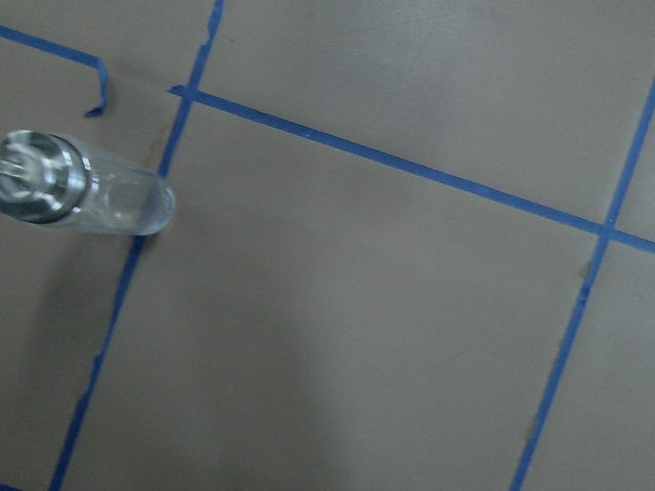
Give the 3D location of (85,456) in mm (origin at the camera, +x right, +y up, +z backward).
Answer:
(-222, -194, -430)

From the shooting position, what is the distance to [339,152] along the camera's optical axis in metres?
0.428

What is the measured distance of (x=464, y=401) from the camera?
0.435 metres

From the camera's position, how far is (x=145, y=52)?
1.388 ft

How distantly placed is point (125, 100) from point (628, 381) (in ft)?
1.728

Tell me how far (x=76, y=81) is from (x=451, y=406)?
0.450 meters

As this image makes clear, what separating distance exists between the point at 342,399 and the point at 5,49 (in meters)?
0.438

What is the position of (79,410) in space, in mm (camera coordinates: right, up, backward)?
(-226, -151, -428)

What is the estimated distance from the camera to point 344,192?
428mm

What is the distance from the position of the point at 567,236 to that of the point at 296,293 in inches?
9.96

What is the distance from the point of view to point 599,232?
43.3 cm

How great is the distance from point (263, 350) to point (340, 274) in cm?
9.8

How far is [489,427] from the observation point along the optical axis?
43.6cm

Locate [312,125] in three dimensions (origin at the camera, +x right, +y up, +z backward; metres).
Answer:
(-0.015, 0.107, -0.427)

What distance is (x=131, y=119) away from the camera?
424 mm

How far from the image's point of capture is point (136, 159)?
425mm

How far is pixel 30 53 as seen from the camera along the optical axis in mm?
421

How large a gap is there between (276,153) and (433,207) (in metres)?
0.150
